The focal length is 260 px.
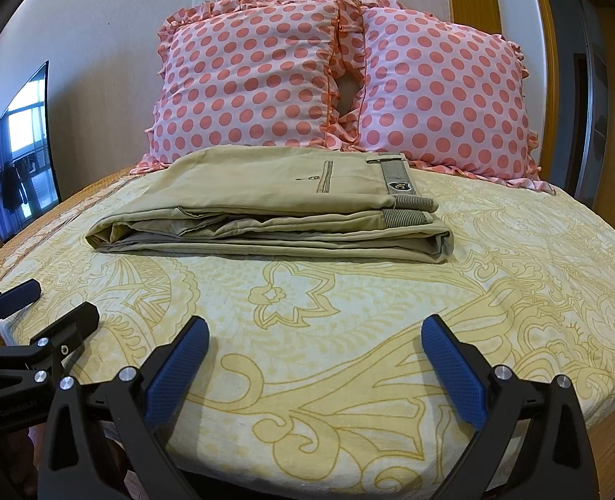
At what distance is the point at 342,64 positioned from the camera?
45.8cm

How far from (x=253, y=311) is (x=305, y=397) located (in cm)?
5.6

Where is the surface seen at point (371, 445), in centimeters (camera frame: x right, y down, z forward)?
(2.2, 7.1, 7.0)

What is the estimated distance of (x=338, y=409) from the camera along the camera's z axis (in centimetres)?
8.4

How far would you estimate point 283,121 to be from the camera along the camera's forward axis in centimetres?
44.0

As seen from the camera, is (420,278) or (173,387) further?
(420,278)

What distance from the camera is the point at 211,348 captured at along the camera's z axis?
0.109 m

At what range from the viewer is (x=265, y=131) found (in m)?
0.445

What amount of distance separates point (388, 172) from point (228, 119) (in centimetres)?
34.4

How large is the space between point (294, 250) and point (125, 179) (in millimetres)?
520

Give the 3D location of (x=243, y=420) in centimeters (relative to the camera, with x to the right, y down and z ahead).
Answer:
(-2.5, 6.6, 8.1)

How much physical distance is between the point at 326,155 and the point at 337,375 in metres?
0.300

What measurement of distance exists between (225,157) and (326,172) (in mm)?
155

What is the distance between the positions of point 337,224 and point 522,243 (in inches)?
7.04

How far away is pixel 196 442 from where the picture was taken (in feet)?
0.232

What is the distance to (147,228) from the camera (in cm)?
17.9

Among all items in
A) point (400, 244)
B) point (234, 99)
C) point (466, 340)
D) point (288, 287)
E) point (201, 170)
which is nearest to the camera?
point (466, 340)

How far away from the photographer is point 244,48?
15.98 inches

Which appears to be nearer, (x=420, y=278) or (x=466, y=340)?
(x=466, y=340)

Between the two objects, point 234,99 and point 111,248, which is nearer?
point 111,248

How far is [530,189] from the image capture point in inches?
14.16

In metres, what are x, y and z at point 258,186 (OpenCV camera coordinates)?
(-0.046, -0.059, 0.232)

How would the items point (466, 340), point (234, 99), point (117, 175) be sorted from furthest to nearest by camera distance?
point (117, 175) > point (234, 99) > point (466, 340)
